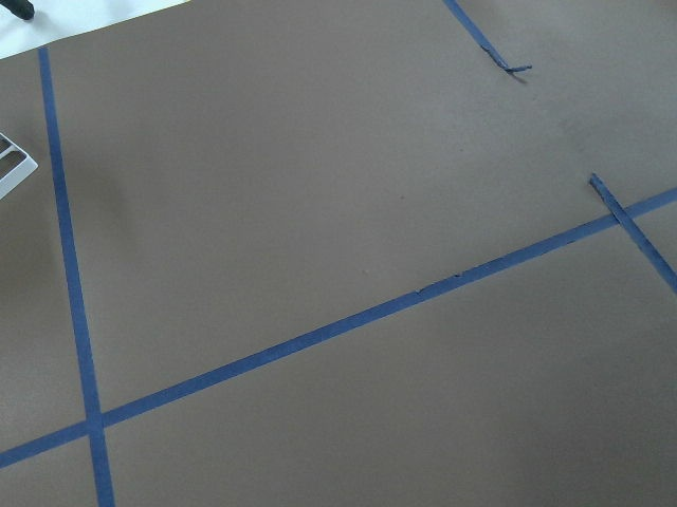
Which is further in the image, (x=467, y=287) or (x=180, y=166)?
(x=180, y=166)

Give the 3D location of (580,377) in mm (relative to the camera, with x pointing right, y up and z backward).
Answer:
(155, -78, -316)

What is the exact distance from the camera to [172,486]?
0.30 m

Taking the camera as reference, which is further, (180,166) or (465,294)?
(180,166)

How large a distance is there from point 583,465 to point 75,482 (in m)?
0.31

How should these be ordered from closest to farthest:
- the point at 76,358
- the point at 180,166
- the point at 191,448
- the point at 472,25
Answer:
the point at 191,448, the point at 76,358, the point at 180,166, the point at 472,25

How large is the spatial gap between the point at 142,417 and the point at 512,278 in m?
0.27

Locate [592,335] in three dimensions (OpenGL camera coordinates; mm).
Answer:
(169, -53, -328)

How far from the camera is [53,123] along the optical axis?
44.7 cm

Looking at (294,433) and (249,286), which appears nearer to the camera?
(294,433)

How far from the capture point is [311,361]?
0.33 m

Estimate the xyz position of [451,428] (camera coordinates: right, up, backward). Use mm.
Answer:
(70, -108, -308)

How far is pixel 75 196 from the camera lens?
408 millimetres

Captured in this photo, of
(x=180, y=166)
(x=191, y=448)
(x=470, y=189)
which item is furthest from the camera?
(x=180, y=166)

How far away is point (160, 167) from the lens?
0.42 metres

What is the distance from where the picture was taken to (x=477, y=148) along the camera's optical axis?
15.93 inches

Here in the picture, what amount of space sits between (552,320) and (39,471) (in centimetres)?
34.9

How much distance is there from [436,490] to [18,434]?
27.1 cm

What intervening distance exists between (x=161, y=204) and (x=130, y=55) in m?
0.19

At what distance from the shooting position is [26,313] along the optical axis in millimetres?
362

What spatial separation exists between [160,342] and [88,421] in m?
0.07

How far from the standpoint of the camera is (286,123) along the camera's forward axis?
43.0 centimetres

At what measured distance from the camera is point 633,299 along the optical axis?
0.34 m
